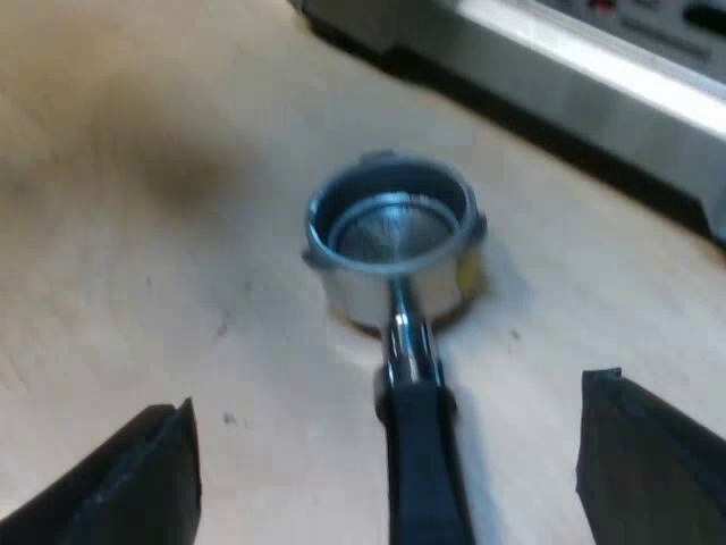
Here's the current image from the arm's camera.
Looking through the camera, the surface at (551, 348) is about 250 mm away.
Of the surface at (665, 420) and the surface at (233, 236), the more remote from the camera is the surface at (233, 236).
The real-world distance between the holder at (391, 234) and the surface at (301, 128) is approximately 97 mm.
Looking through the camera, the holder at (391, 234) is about 261 mm away.
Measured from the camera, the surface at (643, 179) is 295 mm away.
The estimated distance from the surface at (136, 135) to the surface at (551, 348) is 219 mm.
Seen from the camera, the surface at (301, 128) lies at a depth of 330 mm.
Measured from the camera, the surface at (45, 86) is 365 mm away.
